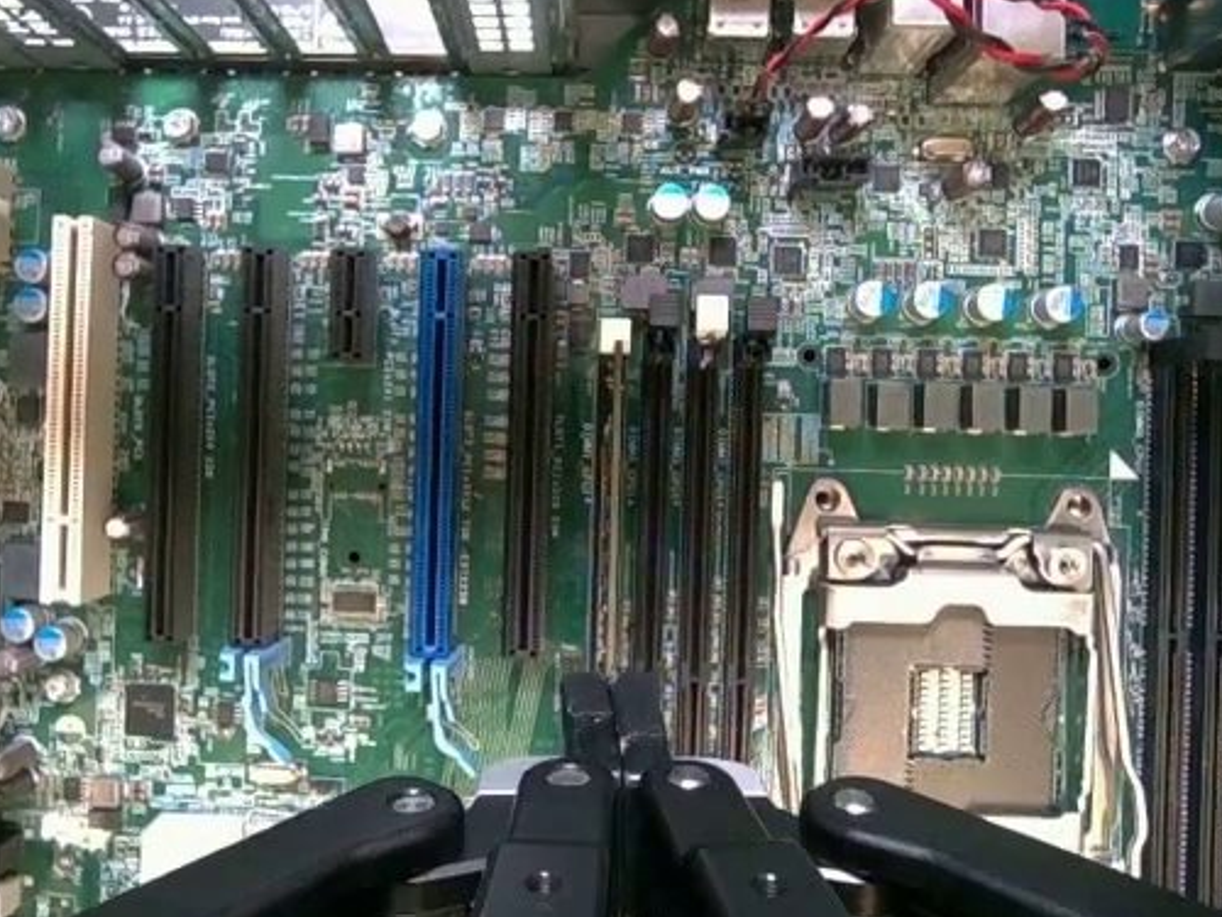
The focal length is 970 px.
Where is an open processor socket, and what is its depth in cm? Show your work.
Pixel: (949, 700)
Edges: (777, 668), (1122, 679)
Apparent span = sqrt((1122 - 777)**2 + (679 - 668)**2) = 345 px
Actual span ~ 7.6 cm
Depth = focal length * actual span / apparent span = 970 * 7.6 / 345 = 21.4 cm
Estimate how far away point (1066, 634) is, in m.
0.212
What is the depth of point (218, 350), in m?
0.224
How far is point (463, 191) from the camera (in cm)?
22.2
